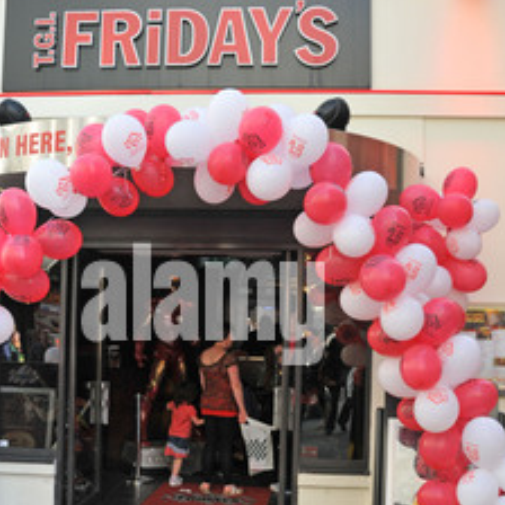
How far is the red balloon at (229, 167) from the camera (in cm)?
478.9
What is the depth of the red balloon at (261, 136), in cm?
470.3
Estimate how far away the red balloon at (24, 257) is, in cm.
502.7
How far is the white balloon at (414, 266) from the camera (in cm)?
490.2
